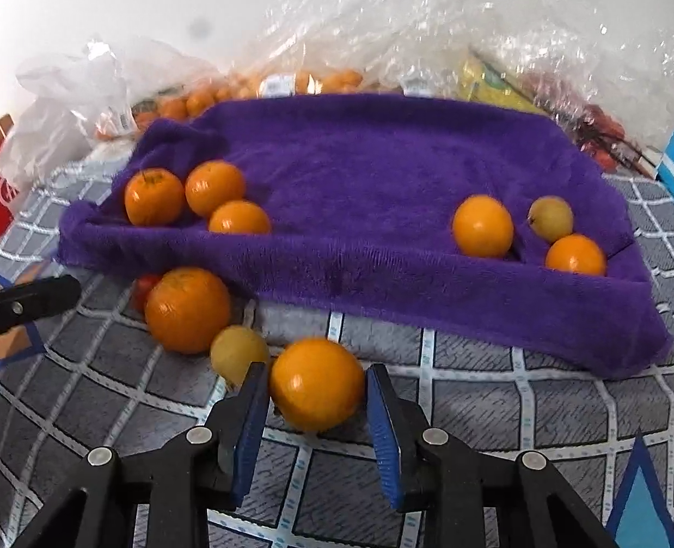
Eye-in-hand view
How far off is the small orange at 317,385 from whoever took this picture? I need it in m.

0.102

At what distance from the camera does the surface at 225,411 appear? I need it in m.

0.085

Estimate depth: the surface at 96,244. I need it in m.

0.166

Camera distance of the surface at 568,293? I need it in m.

0.114

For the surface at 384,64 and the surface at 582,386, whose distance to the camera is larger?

surface at 384,64

